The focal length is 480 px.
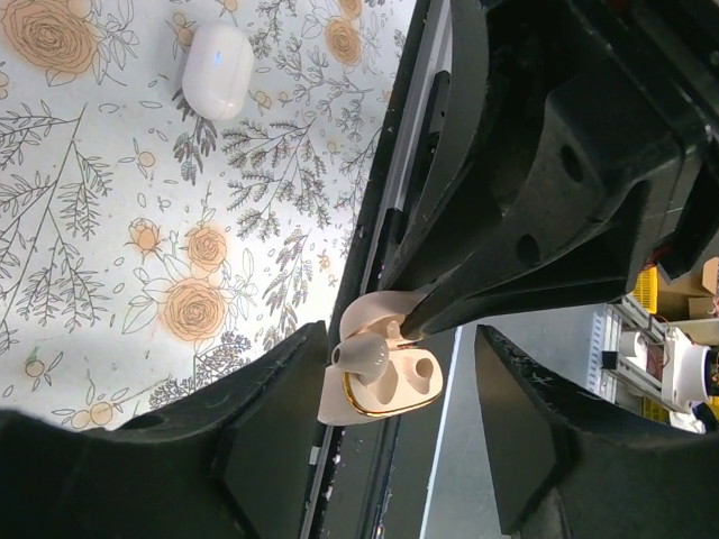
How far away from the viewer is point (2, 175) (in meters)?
0.26

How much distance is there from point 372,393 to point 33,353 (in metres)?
0.20

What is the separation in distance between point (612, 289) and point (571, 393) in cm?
7.4

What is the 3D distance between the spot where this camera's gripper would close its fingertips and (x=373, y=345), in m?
0.01

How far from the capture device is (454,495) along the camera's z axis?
0.48 m

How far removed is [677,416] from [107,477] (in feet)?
3.88

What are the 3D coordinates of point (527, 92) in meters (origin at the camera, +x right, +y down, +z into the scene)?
(0.040, -0.042, 0.111)

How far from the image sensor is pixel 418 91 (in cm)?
48.2

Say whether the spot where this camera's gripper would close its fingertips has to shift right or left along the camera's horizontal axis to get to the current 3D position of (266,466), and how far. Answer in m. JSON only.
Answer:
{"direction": "left", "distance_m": 0.026}

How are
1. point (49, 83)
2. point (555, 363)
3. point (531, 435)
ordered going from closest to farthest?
point (531, 435), point (49, 83), point (555, 363)

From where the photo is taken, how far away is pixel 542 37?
97mm

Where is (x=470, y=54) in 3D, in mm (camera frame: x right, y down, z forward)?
(25, -48, 106)

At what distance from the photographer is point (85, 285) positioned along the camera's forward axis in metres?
0.28

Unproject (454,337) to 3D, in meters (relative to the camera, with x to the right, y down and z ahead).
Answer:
(0.099, 0.071, 0.494)

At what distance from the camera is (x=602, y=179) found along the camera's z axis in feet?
0.24

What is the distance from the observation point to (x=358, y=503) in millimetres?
401

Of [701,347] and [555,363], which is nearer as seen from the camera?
[555,363]

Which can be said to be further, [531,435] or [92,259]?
[92,259]

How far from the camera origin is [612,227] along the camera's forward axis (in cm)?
11.1

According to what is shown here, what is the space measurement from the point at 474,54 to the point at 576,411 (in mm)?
77

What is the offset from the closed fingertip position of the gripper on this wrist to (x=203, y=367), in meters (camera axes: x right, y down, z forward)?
(-0.113, 0.044, 0.176)

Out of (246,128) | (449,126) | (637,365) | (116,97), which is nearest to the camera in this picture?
(449,126)

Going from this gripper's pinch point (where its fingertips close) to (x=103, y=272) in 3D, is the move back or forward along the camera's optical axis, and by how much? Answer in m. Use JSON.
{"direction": "forward", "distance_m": 0.141}

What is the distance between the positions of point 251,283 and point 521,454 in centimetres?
30.1

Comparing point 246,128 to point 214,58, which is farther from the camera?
point 246,128

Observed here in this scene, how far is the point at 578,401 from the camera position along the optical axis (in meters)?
0.08
